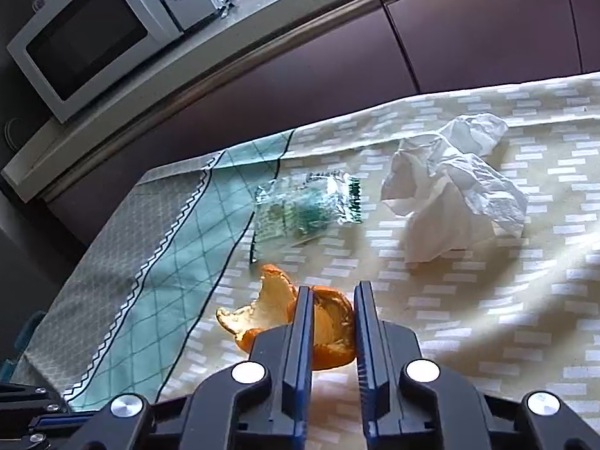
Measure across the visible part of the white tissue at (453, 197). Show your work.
Physical size ≈ 5.8 cm
Endpoints: (435, 132), (467, 248)
Size in the image = √((467 − 435)² + (248 − 132)²) = 120 px
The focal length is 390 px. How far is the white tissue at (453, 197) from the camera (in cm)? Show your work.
Depth = focal length × physical size ÷ size in the image = 390 × 5.8 ÷ 120 = 18.9 cm
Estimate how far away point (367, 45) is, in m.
0.57
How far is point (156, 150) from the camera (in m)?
0.62
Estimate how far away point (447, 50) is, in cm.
58.3
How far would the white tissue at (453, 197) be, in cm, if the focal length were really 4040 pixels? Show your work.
Depth = focal length × physical size ÷ size in the image = 4040 × 5.8 ÷ 120 = 195.3 cm
